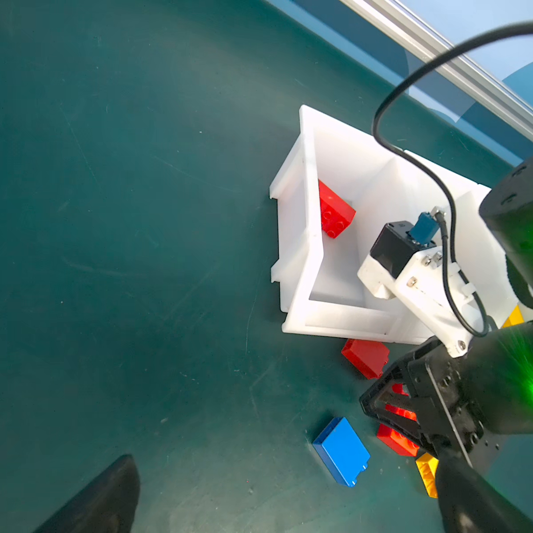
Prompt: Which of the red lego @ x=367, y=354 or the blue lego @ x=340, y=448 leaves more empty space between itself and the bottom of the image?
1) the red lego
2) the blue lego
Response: 1

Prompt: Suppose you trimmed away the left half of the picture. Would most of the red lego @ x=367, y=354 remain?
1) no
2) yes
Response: 2

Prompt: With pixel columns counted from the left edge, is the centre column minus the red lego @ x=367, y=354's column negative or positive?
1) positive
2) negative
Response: 2

